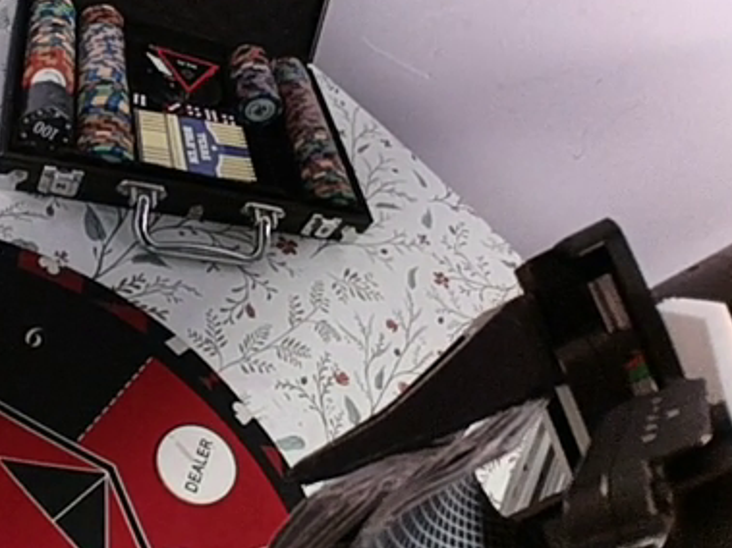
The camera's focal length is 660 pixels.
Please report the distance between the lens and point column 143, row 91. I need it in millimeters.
496 millimeters
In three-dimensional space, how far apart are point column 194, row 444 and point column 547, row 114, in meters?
0.522 meters
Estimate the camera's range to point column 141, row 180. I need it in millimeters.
416 millimeters
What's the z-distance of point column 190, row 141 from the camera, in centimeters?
47.2 centimeters
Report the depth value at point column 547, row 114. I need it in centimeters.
69.1 centimeters
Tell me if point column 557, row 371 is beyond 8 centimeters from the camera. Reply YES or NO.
YES
